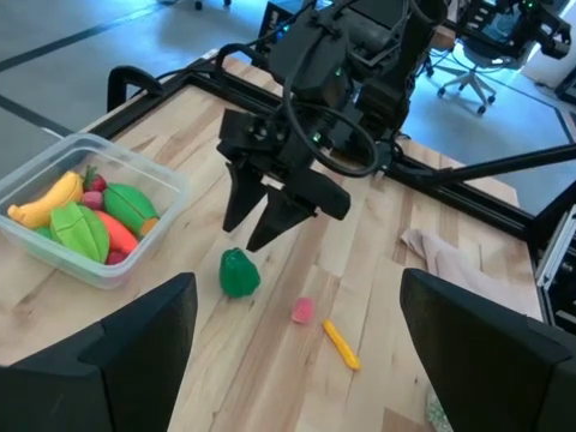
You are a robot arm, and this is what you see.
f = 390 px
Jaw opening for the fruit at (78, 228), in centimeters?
The estimated width of the fruit at (78, 228) is 6.1 cm.
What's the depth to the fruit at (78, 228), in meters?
From where the picture was taken, the fruit at (78, 228) is about 0.395 m away.
